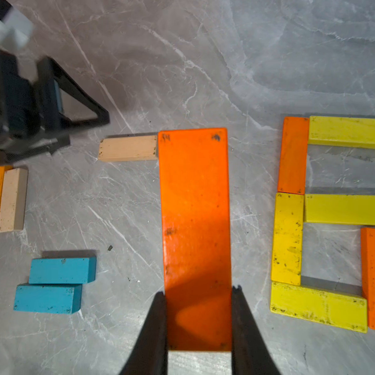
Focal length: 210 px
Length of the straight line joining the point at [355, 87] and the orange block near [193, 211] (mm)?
Roughly 295mm.
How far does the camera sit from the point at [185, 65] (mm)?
Depth: 322mm.
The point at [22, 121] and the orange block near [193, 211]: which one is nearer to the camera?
Pretty sure it's the orange block near [193, 211].
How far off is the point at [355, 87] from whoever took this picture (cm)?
Its depth is about 25.0cm.
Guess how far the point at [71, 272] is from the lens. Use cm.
Close to 28.5cm.
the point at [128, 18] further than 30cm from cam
yes
